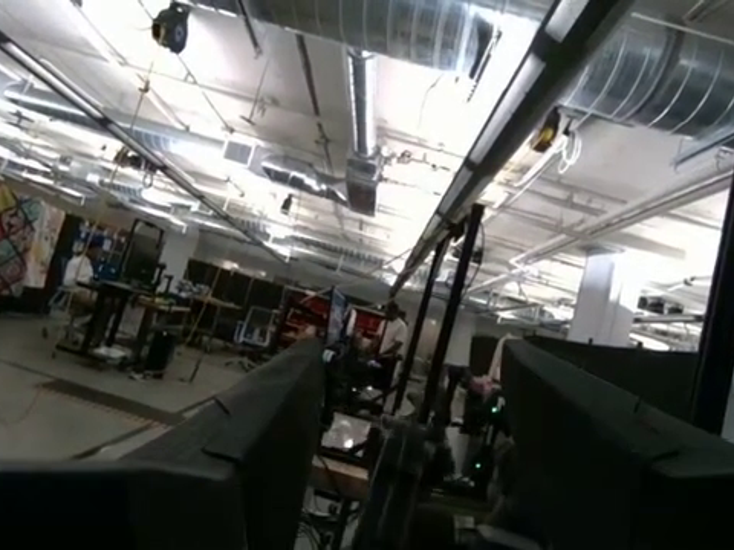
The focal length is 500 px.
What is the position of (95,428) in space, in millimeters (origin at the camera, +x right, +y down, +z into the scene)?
(-2109, 1194, 3831)

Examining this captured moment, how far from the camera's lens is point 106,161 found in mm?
5955

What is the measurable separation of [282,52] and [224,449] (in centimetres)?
416.1

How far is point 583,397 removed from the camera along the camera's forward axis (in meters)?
0.07

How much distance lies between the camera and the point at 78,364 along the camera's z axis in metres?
5.39

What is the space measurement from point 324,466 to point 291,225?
467.7cm

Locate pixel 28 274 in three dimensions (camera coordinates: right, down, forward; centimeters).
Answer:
(-379.9, -0.8, 554.6)

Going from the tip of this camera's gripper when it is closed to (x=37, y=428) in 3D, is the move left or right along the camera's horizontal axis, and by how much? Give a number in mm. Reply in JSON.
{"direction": "left", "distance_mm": 2359}

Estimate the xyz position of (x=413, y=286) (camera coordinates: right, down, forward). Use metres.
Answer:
(0.526, 0.130, 5.610)

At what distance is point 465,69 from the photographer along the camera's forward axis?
8.460 feet

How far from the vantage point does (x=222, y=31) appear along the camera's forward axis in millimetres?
3762

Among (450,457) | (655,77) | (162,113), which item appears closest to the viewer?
(450,457)

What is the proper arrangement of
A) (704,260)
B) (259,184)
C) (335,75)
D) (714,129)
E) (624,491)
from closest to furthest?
(624,491), (714,129), (335,75), (704,260), (259,184)

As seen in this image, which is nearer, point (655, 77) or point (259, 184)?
point (655, 77)

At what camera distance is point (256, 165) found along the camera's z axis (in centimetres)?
547.9

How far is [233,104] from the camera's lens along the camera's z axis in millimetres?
4797

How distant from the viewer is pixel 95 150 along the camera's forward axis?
5.92m

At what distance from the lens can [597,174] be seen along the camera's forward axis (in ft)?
13.41

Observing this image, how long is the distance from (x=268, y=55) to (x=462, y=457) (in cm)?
335.0

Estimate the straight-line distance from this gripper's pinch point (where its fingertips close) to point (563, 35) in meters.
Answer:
2.03

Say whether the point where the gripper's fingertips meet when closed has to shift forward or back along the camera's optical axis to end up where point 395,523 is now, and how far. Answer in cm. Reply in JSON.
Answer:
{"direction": "forward", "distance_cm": 27.8}

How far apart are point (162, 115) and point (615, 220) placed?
4.72 m

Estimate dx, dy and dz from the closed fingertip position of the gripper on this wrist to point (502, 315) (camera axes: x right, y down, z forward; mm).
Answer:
(1556, 450, 5614)

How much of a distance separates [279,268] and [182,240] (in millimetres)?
1254

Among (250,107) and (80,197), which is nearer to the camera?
(250,107)

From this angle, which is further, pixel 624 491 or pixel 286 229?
pixel 286 229

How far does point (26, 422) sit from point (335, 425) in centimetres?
272.4
